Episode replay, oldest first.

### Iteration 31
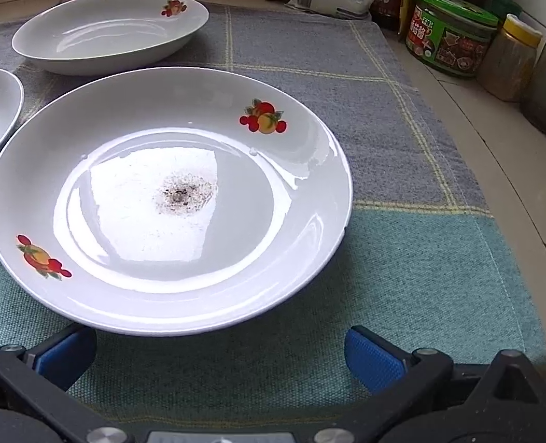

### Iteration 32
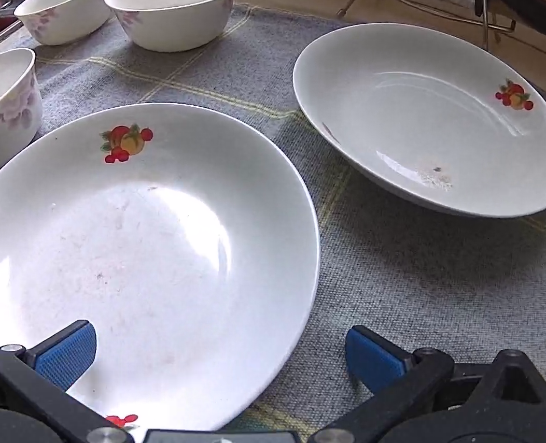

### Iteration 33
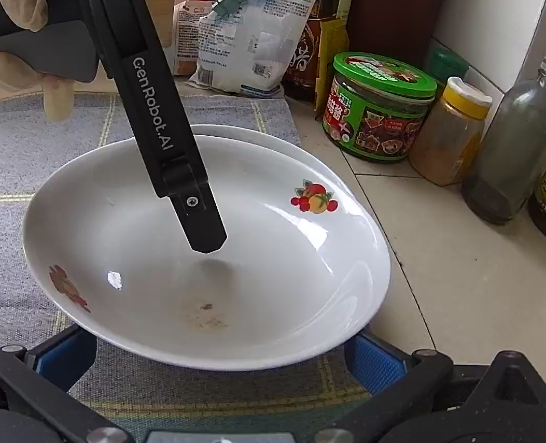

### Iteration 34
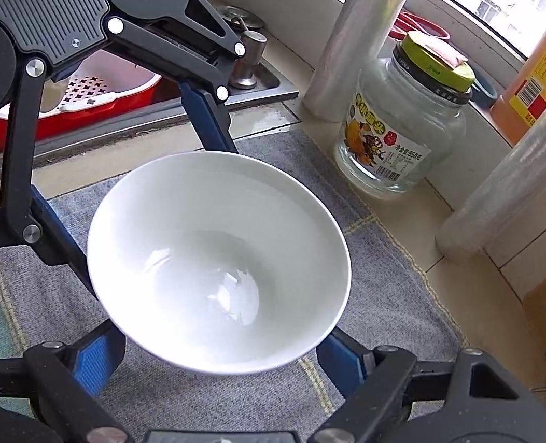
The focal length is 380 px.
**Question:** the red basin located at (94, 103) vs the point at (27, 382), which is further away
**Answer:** the red basin located at (94, 103)

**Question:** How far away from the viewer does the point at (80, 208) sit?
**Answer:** 258 mm

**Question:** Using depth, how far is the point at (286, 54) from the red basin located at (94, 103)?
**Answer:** 294 mm

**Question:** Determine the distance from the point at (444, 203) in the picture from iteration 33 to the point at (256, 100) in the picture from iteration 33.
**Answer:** 214 mm

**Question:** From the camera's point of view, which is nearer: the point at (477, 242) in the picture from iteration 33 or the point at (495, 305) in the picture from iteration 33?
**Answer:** the point at (495, 305) in the picture from iteration 33

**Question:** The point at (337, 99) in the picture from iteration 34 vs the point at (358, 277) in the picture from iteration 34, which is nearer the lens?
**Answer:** the point at (358, 277) in the picture from iteration 34

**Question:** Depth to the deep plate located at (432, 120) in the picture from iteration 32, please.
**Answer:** 234 mm

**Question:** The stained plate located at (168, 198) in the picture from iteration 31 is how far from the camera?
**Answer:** 196 mm

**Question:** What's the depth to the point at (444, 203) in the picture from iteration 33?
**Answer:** 340 mm

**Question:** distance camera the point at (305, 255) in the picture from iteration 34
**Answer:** 163 mm

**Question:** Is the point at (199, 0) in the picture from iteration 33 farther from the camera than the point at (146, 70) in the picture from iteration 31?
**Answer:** yes

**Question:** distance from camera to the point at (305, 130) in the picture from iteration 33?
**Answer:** 380 mm

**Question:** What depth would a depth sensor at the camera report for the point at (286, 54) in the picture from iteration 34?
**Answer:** 504 mm

